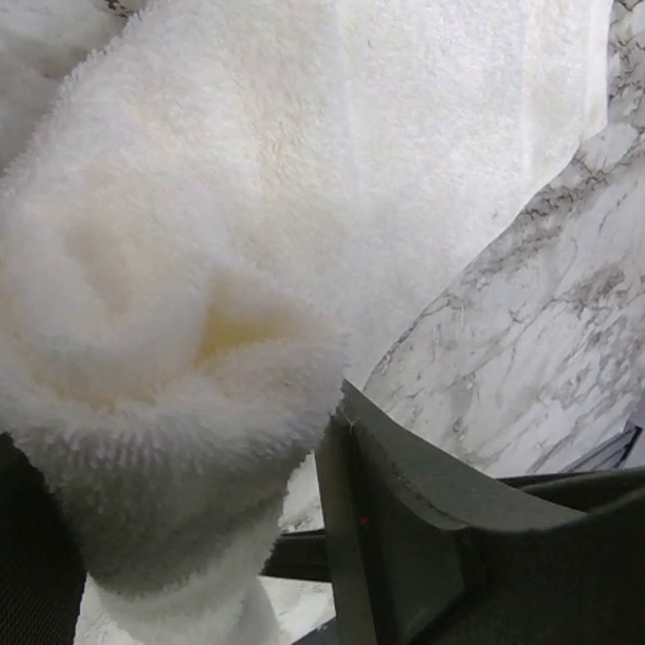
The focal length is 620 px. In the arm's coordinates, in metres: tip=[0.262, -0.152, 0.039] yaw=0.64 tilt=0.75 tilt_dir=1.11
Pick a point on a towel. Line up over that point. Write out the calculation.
Towel: at (319, 122)
Spot straight below the gripper: (146, 334)
Error right in the image ~ 0.046 m
Error up in the image ~ 0.053 m
Image right, in the arm's axes = (cos(yaw), sin(yaw)) = (cos(0.64), sin(0.64)) = (0.802, 0.597)
Image up, in the arm's axes = (-sin(yaw), cos(yaw)) = (-0.597, 0.802)
Move = error right * image right + error up * image up = 0.046 * (0.802, 0.597) + 0.053 * (-0.597, 0.802) = (0.005, 0.070) m
Target = tip + move = (0.262, -0.152) + (0.005, 0.070) = (0.267, -0.082) m
Distance to move = sqrt(0.005**2 + 0.070**2) = 0.070 m
Lined up before the move (within 0.02 m)? 0.070 >= 0.02, so no
